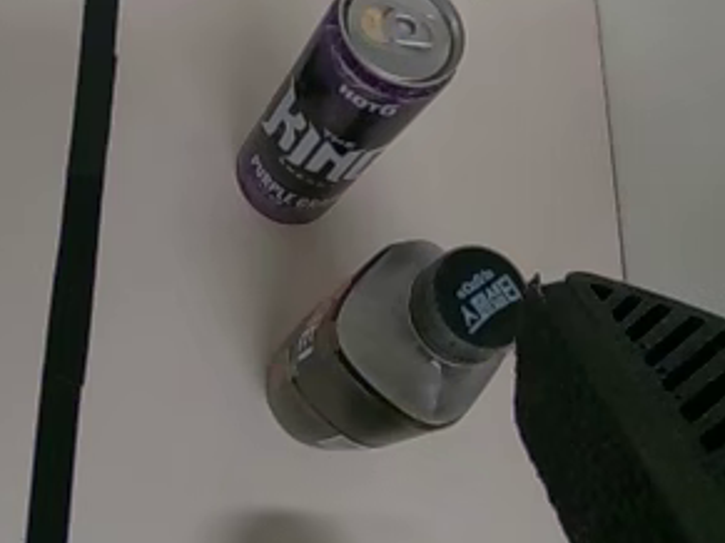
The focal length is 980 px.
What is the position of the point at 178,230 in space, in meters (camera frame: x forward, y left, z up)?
(0.493, 0.094, 0.021)

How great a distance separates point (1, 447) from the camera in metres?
0.429

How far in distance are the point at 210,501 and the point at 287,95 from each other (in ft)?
0.629

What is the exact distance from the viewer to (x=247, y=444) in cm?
47.3

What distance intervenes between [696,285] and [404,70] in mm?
236

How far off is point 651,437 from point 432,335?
0.266 meters

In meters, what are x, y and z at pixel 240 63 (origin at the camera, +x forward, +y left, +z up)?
(0.536, 0.068, 0.115)

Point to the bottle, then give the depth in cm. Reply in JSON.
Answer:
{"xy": [367, 369], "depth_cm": 37.7}

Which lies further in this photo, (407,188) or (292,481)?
(407,188)

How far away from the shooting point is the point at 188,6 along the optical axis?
0.535 m

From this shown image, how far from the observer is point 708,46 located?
552mm

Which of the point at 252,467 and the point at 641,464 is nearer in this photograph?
the point at 641,464

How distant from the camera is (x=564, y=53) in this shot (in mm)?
627

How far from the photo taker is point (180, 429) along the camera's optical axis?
0.462 m

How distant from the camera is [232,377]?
0.480m

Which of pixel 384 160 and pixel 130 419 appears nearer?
pixel 130 419

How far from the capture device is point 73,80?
19.52 inches

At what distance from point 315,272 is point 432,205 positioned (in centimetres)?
8.4
